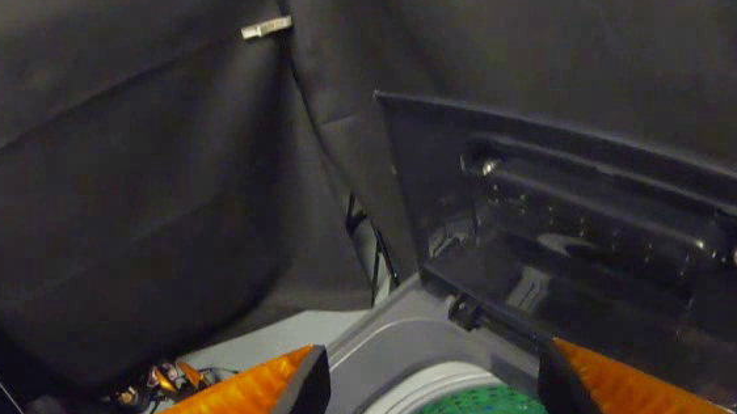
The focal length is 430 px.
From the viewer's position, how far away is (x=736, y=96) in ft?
1.176

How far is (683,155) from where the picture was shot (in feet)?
0.481

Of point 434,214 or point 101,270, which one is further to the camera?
point 101,270

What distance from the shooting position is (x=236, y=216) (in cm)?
95.3

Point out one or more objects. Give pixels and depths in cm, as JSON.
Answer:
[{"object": "black cloth wall", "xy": [83, 125], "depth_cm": 68.4}, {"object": "top-loading washing machine", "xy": [424, 347], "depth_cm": 39.5}]

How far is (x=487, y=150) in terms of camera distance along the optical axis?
0.806ft

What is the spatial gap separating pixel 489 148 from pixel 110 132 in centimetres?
76.3

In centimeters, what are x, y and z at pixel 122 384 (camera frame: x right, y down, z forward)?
(-71.9, 57.8, 97.1)

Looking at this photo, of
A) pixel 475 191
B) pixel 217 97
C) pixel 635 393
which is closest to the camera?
pixel 635 393

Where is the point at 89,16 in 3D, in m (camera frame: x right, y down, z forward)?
(-0.544, -0.386, 0.600)

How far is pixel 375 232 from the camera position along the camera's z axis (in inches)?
40.61

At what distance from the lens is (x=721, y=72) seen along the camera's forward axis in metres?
0.357

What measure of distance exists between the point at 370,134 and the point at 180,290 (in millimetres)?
620

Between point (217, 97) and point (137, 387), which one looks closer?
point (217, 97)

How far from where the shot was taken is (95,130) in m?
0.702

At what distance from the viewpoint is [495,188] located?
25.1cm

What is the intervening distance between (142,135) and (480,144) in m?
0.743

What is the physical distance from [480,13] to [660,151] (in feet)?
1.653
